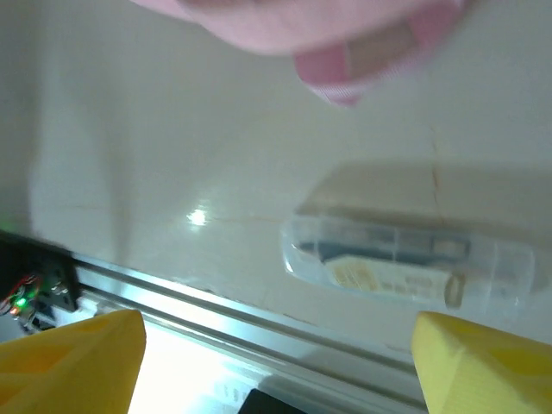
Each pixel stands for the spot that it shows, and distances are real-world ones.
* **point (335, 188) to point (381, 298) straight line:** 69 millimeters
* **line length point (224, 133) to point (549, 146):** 169 millimeters
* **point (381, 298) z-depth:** 194 millimeters
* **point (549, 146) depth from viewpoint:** 149 millimeters
